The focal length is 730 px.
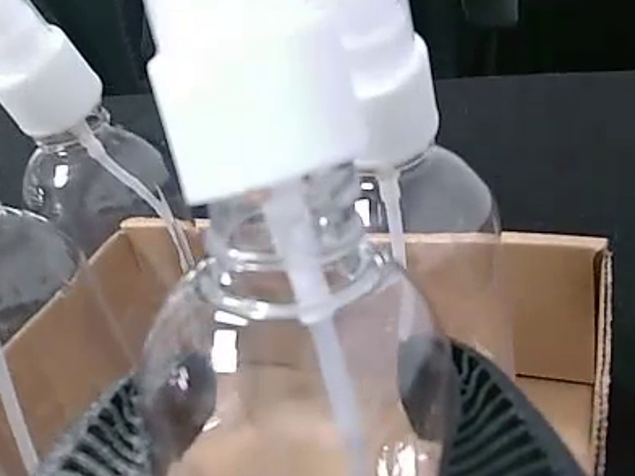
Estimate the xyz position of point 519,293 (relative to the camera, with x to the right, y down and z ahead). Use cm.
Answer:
(5.6, 1.6, 20.4)

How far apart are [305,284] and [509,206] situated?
21.6cm

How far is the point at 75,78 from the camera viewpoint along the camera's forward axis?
7.09 inches

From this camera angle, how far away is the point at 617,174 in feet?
0.981

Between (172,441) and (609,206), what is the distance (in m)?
0.227

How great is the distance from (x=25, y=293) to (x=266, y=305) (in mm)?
96

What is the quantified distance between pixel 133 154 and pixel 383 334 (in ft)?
0.395

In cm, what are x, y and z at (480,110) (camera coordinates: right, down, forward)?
(8.1, -6.3, 36.4)

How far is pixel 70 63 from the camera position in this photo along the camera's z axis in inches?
7.04

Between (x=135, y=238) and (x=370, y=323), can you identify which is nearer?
(x=370, y=323)

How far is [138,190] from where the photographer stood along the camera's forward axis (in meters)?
0.201

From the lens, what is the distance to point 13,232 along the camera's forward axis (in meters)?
0.171

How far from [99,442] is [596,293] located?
0.139 m

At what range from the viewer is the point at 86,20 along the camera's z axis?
69.3cm

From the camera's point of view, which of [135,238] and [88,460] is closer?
[88,460]

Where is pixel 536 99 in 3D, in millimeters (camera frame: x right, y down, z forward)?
(109, -69, 362)

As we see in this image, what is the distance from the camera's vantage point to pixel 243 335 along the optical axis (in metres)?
0.101

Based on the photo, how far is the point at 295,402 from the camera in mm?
101

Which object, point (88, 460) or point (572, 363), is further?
point (572, 363)

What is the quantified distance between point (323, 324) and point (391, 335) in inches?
0.47

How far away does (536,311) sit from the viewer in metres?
0.206
